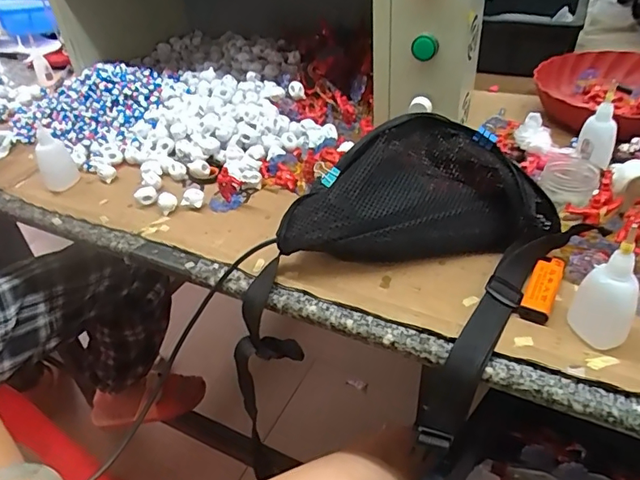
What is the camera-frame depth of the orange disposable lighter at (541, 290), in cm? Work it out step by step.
Edges: (553, 256), (531, 321)
Actual size across the view ≈ 5.9 cm
Apparent size = √((553 − 531)² + (321 − 256)²) = 69 px
Focal length ≈ 500 px
Distance = focal length × actual size ÷ apparent size = 500 × 5.9 ÷ 69 = 42.8 cm
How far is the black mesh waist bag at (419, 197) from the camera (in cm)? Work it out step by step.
Edges: (276, 237), (556, 212)
Actual size across the view ≈ 26.4 cm
Apparent size = √((556 − 276)² + (237 − 212)²) = 281 px
Distance = focal length × actual size ÷ apparent size = 500 × 26.4 ÷ 281 = 47.0 cm
